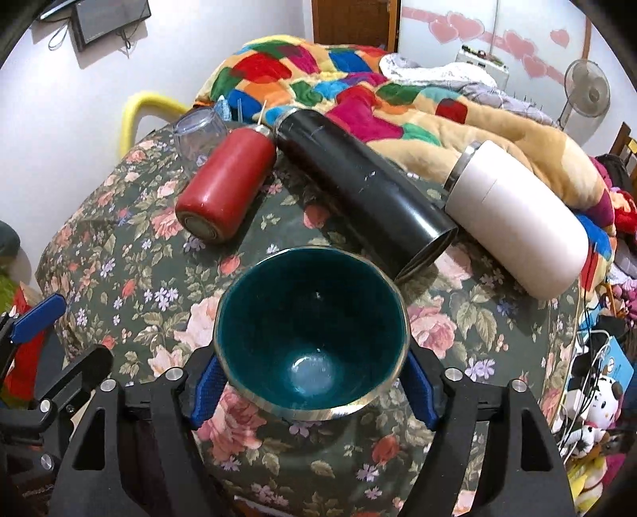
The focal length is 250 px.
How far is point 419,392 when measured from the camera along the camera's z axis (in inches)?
2.86

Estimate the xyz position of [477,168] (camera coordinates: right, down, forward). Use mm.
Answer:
(128, -73, 147)

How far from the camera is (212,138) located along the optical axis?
0.745 feet

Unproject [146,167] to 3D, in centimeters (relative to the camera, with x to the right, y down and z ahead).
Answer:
(-36.7, -21.4, 42.9)

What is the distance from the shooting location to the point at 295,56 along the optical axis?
0.577 m

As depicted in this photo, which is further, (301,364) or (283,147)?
(283,147)

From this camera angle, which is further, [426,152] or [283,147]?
[426,152]

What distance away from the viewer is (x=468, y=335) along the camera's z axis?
0.526 ft

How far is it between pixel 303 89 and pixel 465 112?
17.57 inches

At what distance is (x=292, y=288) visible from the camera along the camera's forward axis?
0.119 meters

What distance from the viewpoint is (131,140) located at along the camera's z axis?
89.3 cm

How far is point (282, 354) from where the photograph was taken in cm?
12.8

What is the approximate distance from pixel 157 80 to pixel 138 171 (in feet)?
3.470

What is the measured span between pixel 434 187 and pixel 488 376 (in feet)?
0.649

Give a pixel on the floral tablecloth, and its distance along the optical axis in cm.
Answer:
[119,259], 23.2 cm

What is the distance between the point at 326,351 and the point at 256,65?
74.2 centimetres

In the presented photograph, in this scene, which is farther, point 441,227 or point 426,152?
point 426,152

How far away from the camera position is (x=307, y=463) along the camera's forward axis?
129mm
